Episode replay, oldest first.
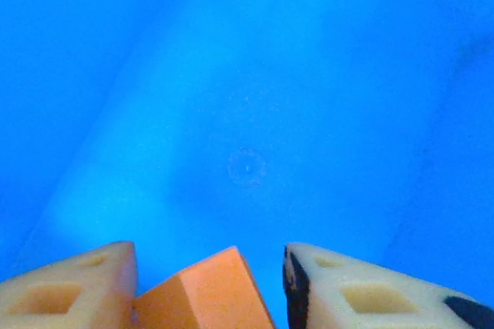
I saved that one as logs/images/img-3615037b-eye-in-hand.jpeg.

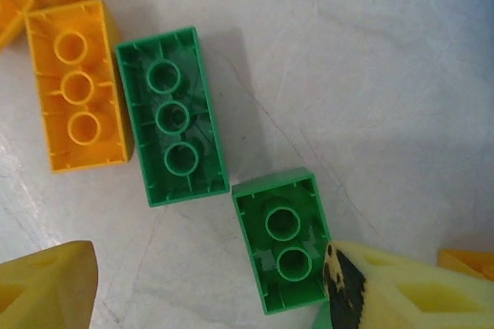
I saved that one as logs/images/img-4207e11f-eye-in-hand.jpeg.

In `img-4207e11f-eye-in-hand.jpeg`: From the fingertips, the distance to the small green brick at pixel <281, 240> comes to 6.0 cm.
